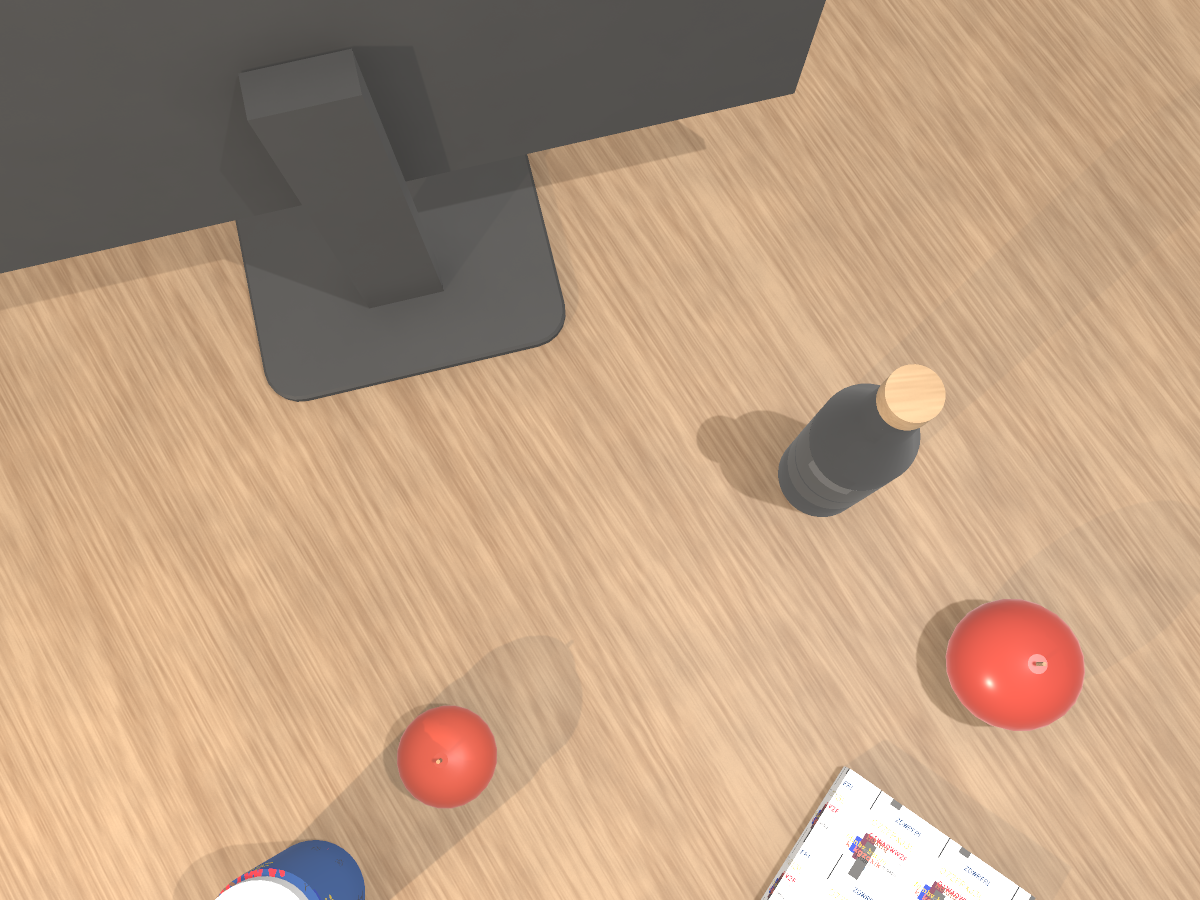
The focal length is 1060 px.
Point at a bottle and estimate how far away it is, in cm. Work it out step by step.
Location: (859, 441)
Opposite edges: (834, 395), (891, 480)
Size in pixels = sqrt((891 - 834)^2 + (480 - 395)^2) = 102 px
True size ≈ 5.8 cm
Distance from the camera = focal length * true size / size in pixels = 1060 * 5.8 / 102 = 60.3 cm
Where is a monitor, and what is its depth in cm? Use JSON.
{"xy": [348, 142], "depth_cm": 54.2}
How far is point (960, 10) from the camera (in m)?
0.82
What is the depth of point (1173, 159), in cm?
79.9
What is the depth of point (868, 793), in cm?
69.1
